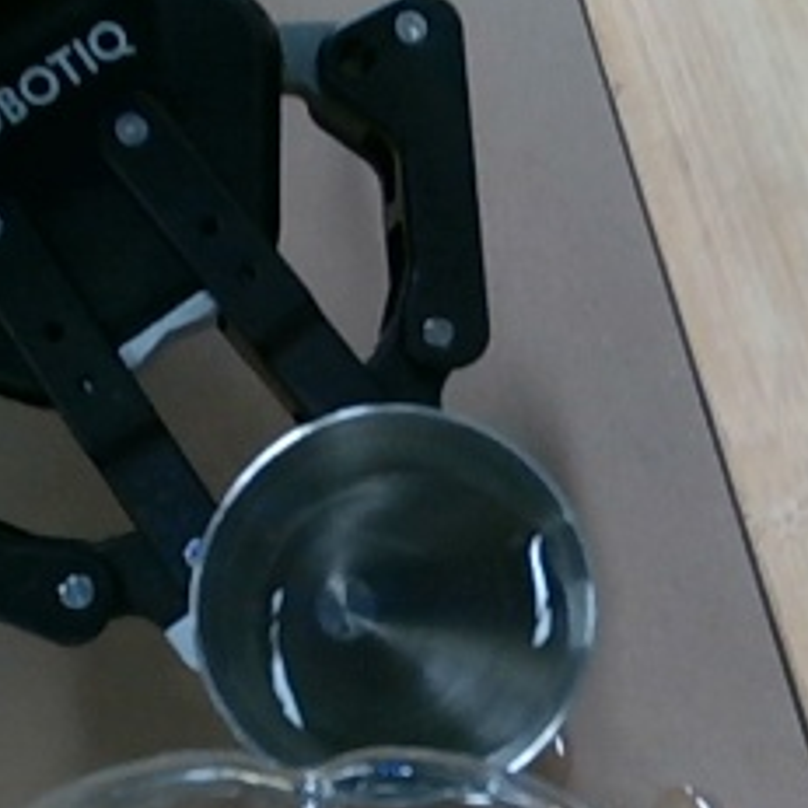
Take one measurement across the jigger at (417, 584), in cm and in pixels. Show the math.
Physical size ≈ 5.0 cm
Opposite edges: (194, 584), (592, 584)
Size in the image = 592 − 194 = 398 px
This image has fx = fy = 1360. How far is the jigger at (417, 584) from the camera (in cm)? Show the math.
Depth = focal length × physical size / size in the image = 1360 × 5.0 / 398 = 17.1 cm
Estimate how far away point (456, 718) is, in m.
0.172
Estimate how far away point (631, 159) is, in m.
0.304
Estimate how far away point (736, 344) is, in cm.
27.6
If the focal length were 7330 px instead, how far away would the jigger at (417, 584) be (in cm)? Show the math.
Depth = focal length × physical size / size in the image = 7330 × 5.0 / 398 = 92.1 cm
